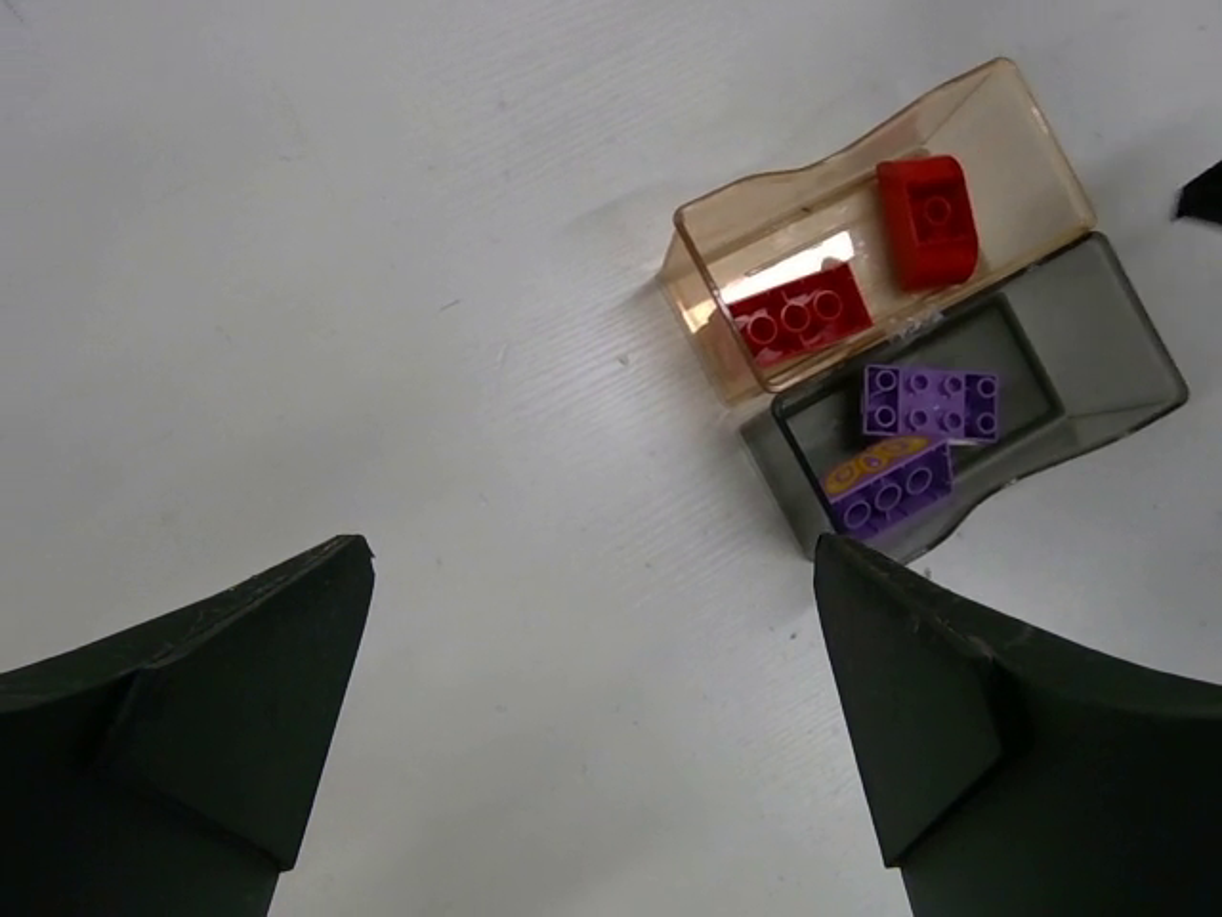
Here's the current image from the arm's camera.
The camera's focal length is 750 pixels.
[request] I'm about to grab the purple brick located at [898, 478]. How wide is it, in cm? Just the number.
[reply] 3.4
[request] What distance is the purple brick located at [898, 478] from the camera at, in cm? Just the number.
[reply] 31.4
